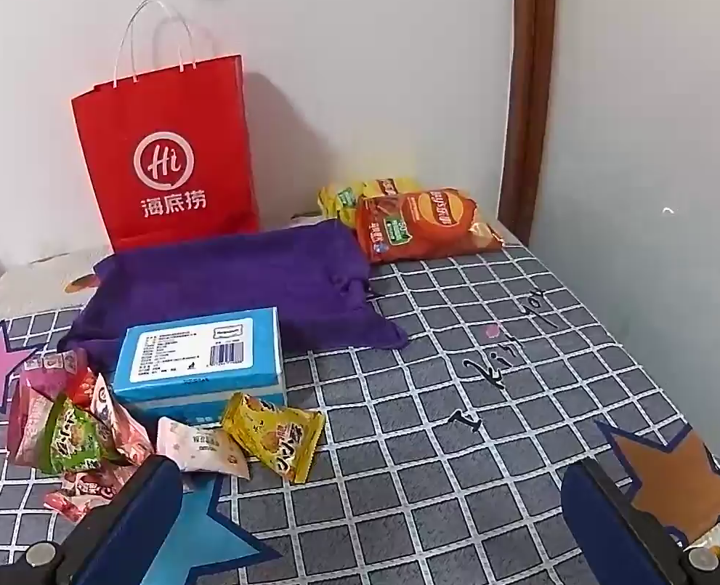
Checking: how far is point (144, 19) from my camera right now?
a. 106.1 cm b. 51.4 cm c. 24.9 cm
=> b
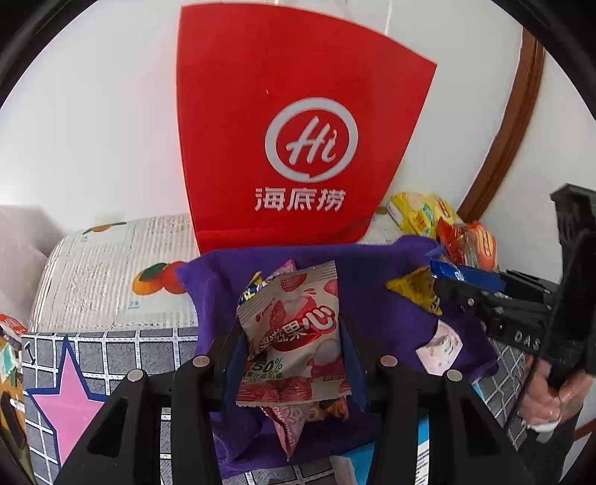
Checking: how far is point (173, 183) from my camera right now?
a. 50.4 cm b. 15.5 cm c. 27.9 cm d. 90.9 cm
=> c
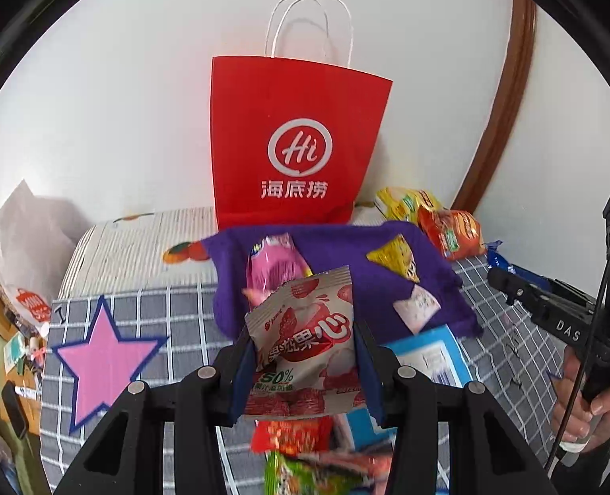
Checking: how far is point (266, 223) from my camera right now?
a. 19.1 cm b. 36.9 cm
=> b
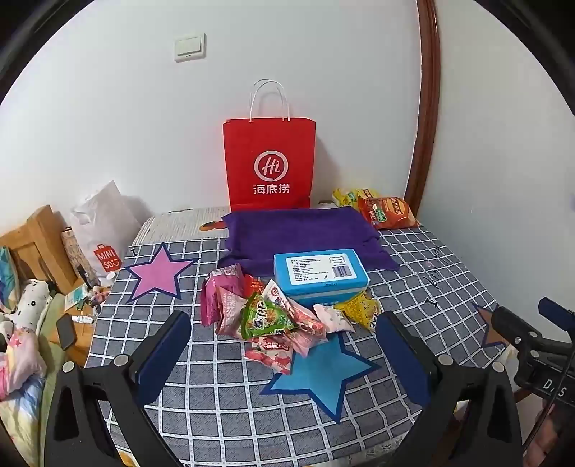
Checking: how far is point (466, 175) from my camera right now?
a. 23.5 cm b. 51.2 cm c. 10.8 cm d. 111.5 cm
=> b
